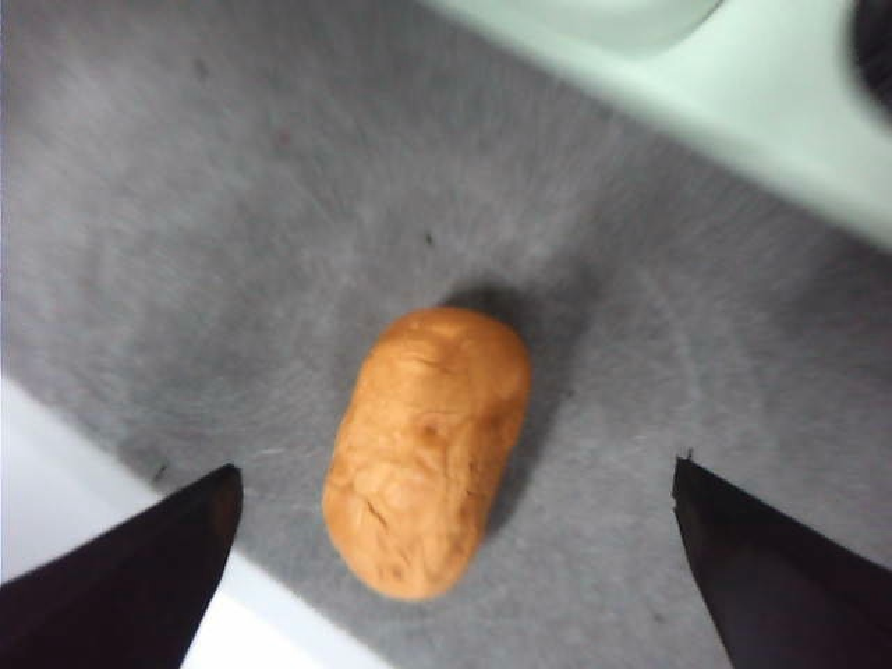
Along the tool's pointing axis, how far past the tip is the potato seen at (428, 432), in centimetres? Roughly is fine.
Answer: About 5 centimetres
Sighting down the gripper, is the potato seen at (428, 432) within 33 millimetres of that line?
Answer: Yes
